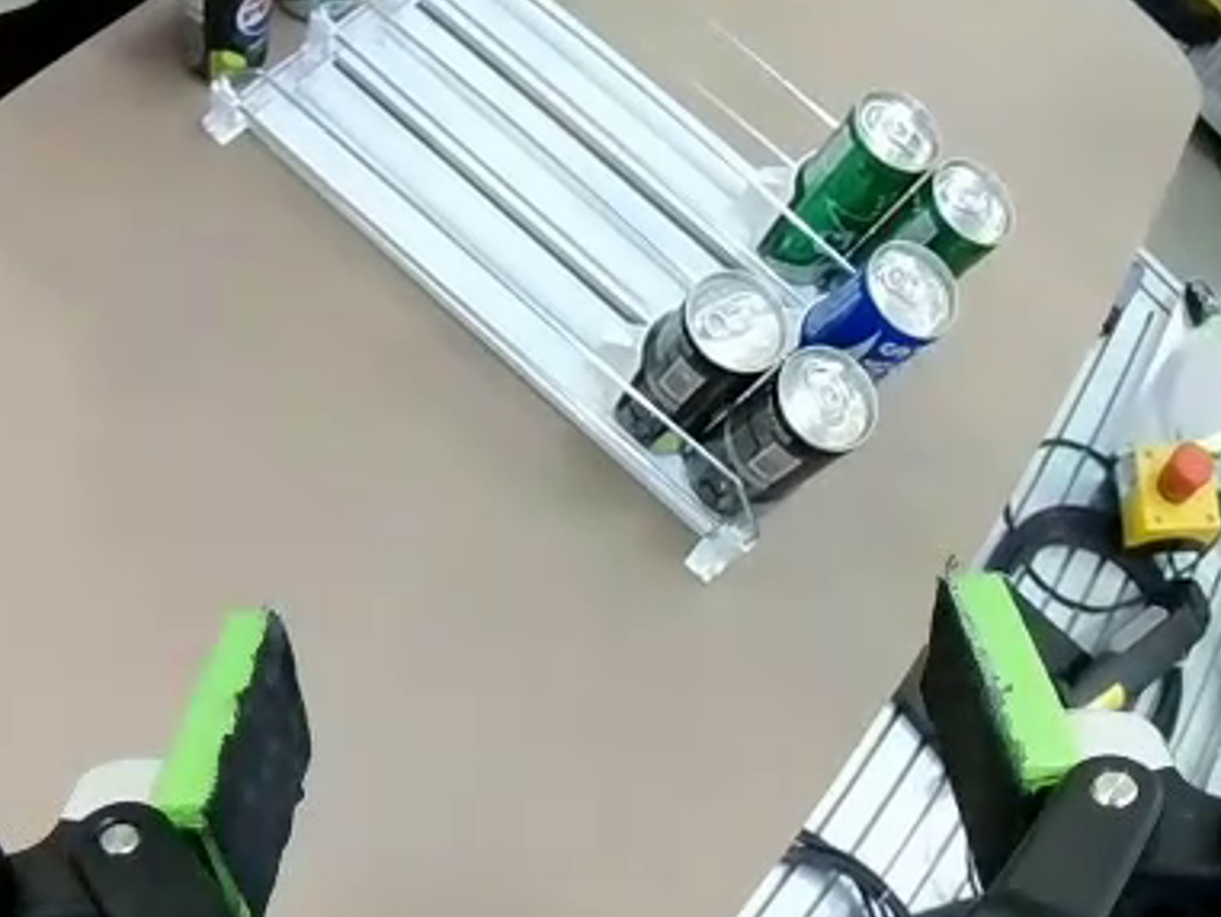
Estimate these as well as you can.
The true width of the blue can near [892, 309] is 6.6 centimetres.
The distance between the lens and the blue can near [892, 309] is 53.1 centimetres.
